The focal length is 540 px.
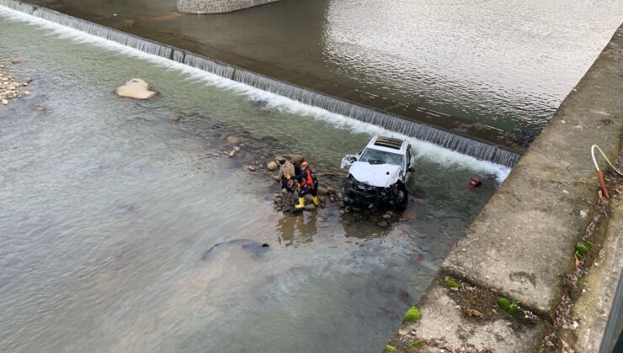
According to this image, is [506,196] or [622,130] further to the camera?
[622,130]

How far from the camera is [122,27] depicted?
24.8 m

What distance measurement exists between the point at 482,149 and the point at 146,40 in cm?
1513

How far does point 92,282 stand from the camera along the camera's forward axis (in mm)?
11297

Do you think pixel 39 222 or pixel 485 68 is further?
pixel 485 68

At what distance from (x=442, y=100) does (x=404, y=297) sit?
912cm

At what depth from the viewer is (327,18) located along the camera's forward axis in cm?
2719

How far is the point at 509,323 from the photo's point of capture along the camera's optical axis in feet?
22.9

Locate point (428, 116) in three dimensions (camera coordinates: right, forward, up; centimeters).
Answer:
(369, 1703, 191)

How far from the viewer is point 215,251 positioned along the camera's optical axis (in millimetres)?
12188

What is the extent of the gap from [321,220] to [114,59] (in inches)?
552

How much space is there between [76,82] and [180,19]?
755 cm

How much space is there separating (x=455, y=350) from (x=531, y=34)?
21.6m

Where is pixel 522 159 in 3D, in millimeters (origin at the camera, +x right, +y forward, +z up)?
(4006, 10219, 328)

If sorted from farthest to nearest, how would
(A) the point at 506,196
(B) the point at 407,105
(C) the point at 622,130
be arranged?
(B) the point at 407,105 > (C) the point at 622,130 > (A) the point at 506,196

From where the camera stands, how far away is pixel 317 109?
18453 millimetres

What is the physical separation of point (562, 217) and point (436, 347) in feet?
11.7

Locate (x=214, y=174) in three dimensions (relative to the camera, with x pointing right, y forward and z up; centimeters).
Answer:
(-272, 1505, 6)

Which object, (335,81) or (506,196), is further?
(335,81)

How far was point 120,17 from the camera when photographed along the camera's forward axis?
26.3 m

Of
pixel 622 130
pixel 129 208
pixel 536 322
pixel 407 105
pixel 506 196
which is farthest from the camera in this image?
pixel 407 105

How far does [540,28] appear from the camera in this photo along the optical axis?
2553cm

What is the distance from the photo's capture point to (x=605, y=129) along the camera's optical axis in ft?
36.8
